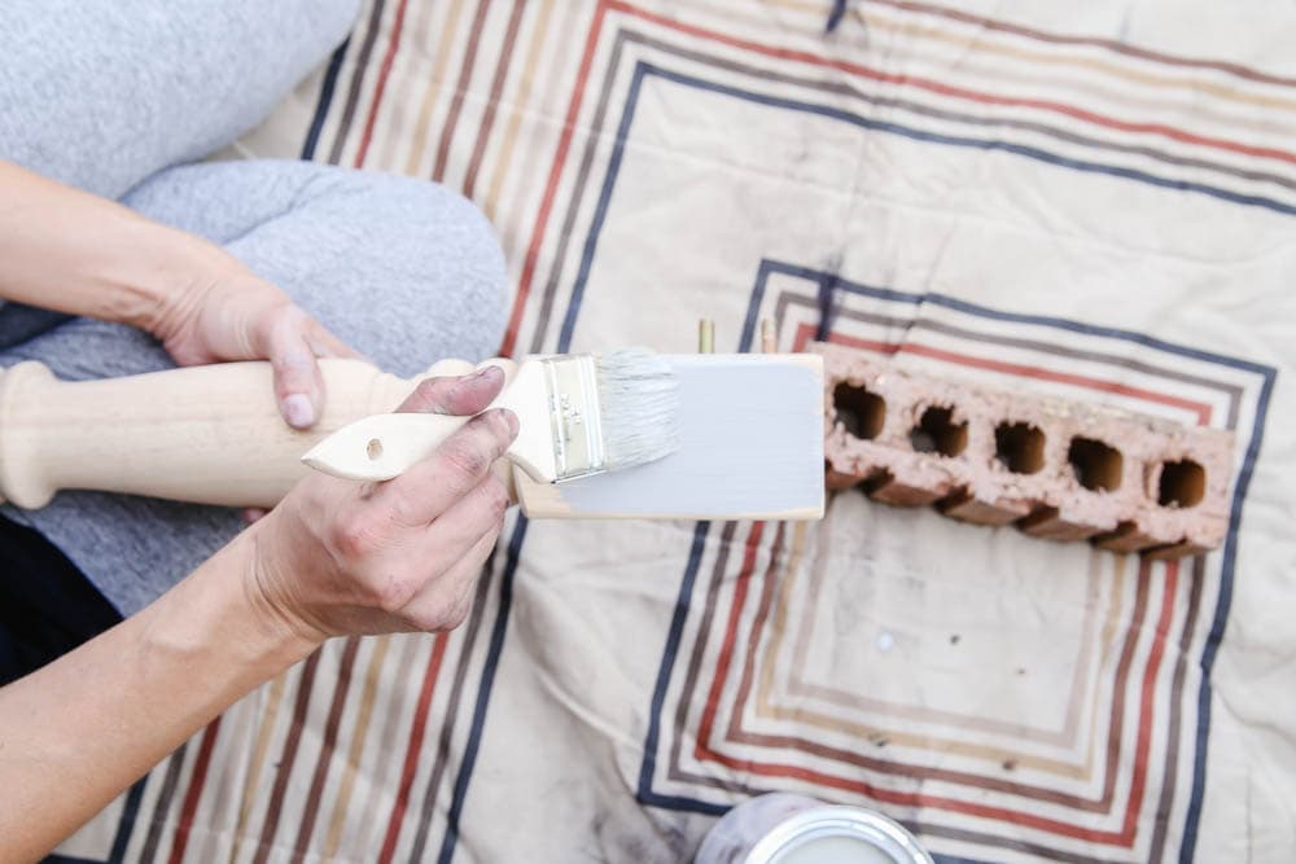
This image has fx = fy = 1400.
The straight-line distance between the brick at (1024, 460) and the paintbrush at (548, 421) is 34.0cm.
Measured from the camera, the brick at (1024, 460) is 80.0cm away.
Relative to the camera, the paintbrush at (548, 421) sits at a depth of 57.7cm.
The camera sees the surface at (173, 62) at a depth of 72.7cm.
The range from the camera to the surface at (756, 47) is 86.6cm.
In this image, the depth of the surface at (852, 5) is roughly 86.4cm.
